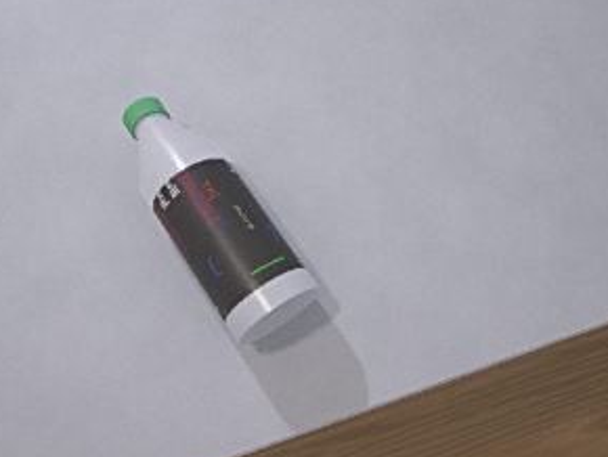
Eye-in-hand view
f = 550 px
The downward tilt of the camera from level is 69°.
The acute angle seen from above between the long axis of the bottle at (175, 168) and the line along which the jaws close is 56°.
